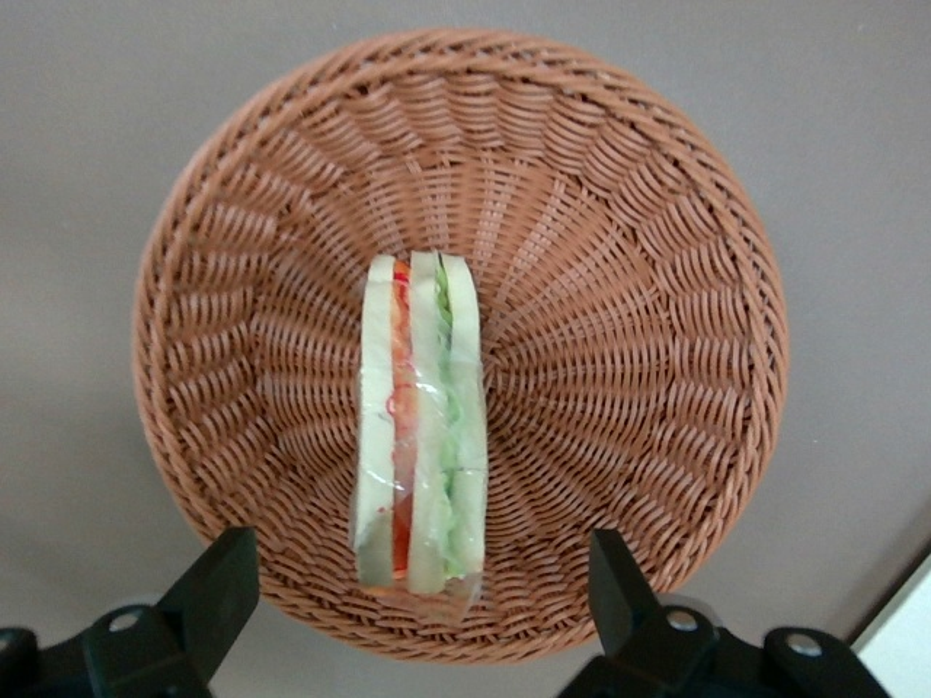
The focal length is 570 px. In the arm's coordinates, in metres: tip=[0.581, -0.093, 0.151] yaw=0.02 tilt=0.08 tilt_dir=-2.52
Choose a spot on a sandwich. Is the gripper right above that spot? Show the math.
Sandwich: at (419, 422)
Spot straight below the gripper: (441, 481)
Error right in the picture ≈ -0.009 m
Error up in the picture ≈ 0.017 m
Picture right, in the arm's axes = (cos(yaw), sin(yaw)) = (cos(0.02), sin(0.02)) = (1.000, 0.020)
Picture up, in the arm's axes = (-sin(yaw), cos(yaw)) = (-0.020, 1.000)
Move = error right × picture right + error up × picture up = -0.009 × (1.000, 0.020) + 0.017 × (-0.020, 1.000) = (-0.009, 0.017) m
Goal = tip + move = (0.581, -0.093) + (-0.009, 0.017) = (0.572, -0.076) m
Length of the move = √((-0.009)² + 0.017²) = 0.019 m
Lined up (within 0.02 m)? 0.019 < 0.02, so yes
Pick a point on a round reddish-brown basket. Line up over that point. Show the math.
Round reddish-brown basket: at (626, 291)
Spot straight below the gripper: (441, 481)
Error right in the picture ≈ 0.083 m
Error up in the picture ≈ 0.057 m
Picture right, in the arm's axes = (cos(yaw), sin(yaw)) = (cos(0.02), sin(0.02)) = (1.000, 0.020)
Picture up, in the arm's axes = (-sin(yaw), cos(yaw)) = (-0.020, 1.000)
Move = error right × picture right + error up × picture up = 0.083 × (1.000, 0.020) + 0.057 × (-0.020, 1.000) = (0.082, 0.059) m
Goal = tip + move = (0.581, -0.093) + (0.082, 0.059) = (0.663, -0.034) m
Length of the move = √(0.082² + 0.059²) = 0.101 m
Already lined up (within 0.02 m)? 0.101 ≥ 0.02, so no
